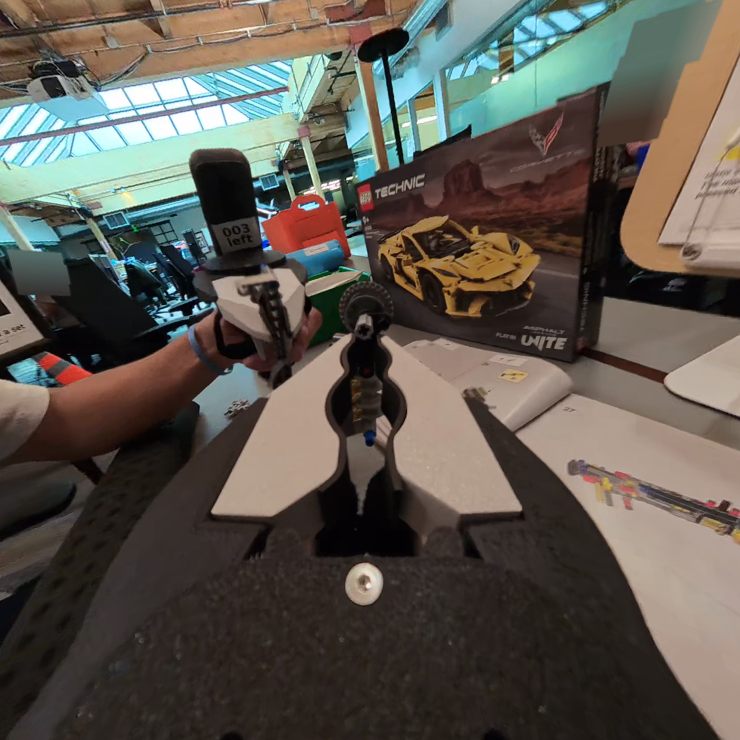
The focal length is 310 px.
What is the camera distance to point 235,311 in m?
0.212

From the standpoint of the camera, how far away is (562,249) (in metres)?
0.333

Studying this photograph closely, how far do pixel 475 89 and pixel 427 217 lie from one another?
593.6cm

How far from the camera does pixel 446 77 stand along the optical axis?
4980 mm

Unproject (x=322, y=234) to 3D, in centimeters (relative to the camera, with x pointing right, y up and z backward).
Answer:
(-22.3, 64.0, -146.8)

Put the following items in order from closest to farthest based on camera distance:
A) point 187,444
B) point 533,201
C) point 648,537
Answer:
point 648,537 < point 533,201 < point 187,444

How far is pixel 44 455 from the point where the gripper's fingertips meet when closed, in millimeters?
464

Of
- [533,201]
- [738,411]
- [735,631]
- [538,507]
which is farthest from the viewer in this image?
[533,201]

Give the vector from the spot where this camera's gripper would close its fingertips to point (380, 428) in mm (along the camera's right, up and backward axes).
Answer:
(13, -81, -193)

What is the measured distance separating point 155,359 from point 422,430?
0.419 meters

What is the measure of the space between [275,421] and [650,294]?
2.371m

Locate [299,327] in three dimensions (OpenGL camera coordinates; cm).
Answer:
(-4.8, 2.9, -21.2)

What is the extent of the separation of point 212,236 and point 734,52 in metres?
0.429

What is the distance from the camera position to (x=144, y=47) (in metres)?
3.747

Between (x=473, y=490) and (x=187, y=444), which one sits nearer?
(x=473, y=490)

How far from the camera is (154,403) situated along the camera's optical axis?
0.399 metres

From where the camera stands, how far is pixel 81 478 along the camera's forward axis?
1.302 metres

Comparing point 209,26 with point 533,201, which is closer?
point 533,201

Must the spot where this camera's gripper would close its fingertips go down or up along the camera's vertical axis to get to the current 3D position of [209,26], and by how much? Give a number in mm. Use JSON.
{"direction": "up", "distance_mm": 4146}

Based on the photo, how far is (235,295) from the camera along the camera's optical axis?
22.6cm

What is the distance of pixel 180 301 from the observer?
13.047 ft

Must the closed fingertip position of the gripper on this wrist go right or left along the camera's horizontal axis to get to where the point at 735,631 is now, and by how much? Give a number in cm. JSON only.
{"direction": "right", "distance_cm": 18.1}

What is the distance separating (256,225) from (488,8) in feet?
19.061

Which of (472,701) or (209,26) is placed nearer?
(472,701)

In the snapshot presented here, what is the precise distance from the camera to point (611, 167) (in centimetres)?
30.7

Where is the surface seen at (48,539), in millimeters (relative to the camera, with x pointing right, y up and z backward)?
(-1283, -678, -1240)

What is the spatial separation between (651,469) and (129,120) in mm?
7414
